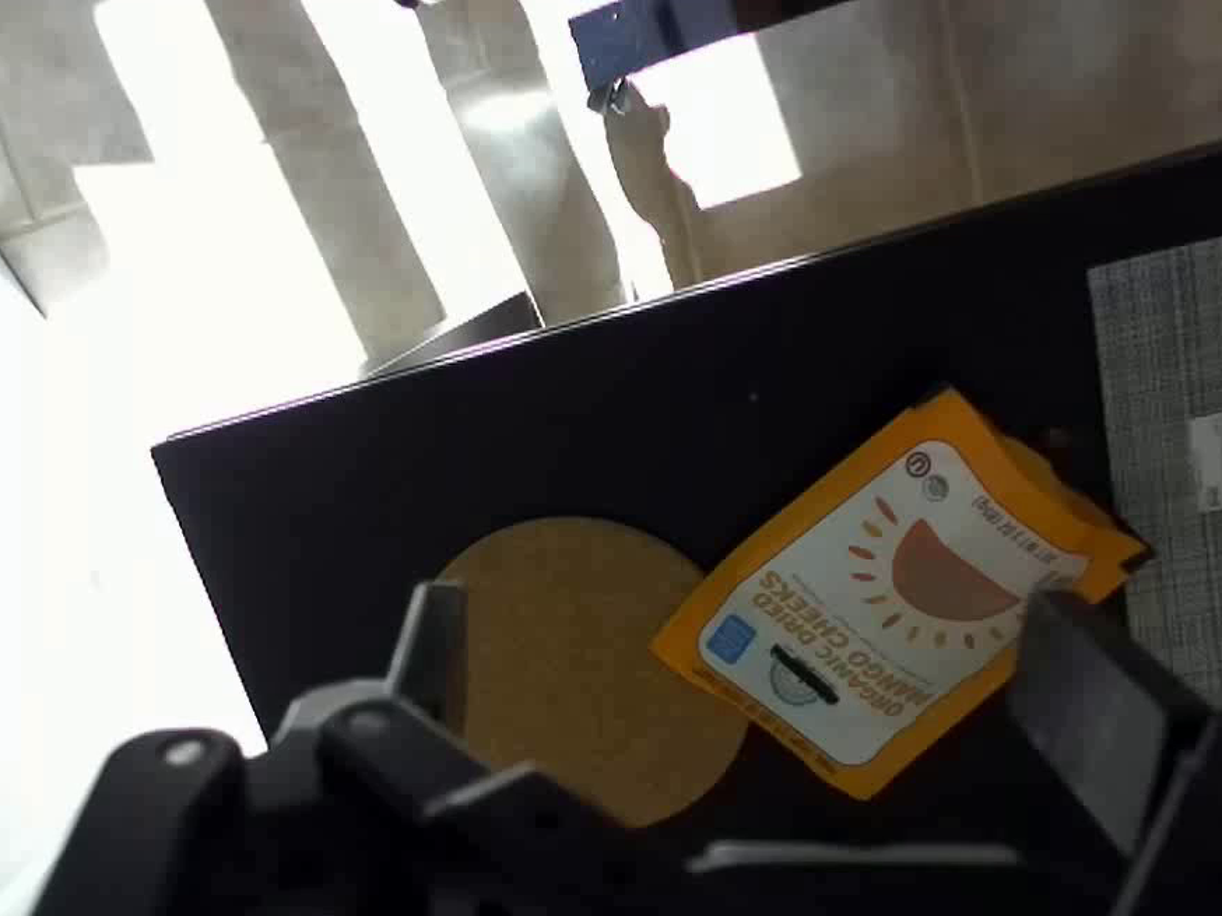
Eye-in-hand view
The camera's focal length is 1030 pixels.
Measured across, the orange packet seen at (843, 631) comes to 184 millimetres.
The depth of the round tan coaster seen at (569, 701) is 535 millimetres.
